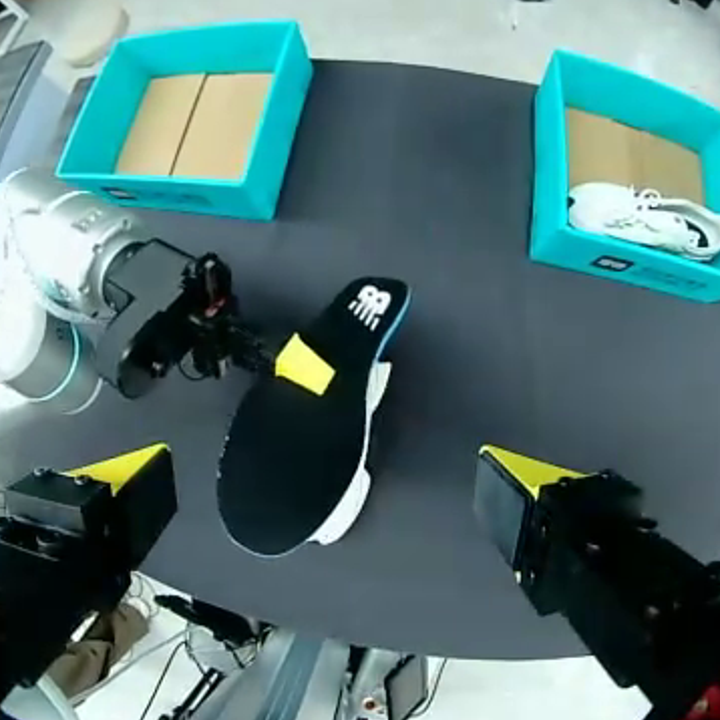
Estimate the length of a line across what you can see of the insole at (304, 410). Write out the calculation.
Actual span ~ 7.9 cm
Edges: (249, 393), (362, 428)
Apparent span = sqrt((362 - 249)**2 + (428 - 393)**2) = 118 px
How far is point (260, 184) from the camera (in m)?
0.570
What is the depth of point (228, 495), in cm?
22.9
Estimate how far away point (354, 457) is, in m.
0.251
